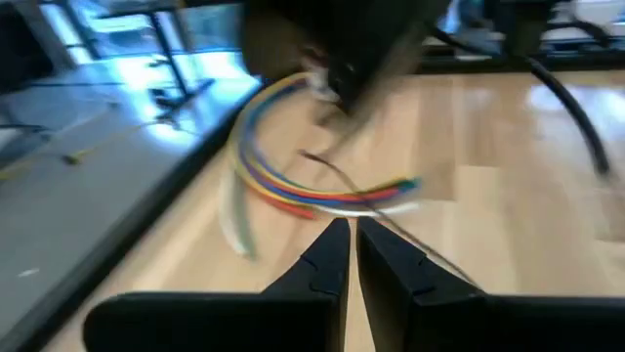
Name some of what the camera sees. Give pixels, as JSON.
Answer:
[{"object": "thin strand", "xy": [393, 223]}]

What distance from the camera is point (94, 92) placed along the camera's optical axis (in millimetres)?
3287

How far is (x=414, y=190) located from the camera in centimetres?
28.4

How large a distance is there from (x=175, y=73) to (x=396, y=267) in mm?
3005

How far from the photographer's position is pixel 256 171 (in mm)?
335

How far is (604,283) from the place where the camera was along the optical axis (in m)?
0.199

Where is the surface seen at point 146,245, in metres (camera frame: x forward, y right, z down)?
(0.288, -0.154, 0.061)

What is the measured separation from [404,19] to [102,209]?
2020 millimetres

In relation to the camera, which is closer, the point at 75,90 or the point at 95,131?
the point at 95,131

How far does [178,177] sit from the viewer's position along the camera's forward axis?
34.4 centimetres

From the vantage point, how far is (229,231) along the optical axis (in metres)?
0.285

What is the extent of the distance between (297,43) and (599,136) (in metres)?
0.358

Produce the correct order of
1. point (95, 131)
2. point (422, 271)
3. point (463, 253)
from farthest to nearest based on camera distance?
point (95, 131), point (463, 253), point (422, 271)

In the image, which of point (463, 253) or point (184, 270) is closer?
point (463, 253)

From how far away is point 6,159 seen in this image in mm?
2234

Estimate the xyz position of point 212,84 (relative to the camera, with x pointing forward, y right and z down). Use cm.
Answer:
(297.6, -97.3, -89.2)

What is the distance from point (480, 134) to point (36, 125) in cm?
334.0

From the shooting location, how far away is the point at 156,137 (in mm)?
2288
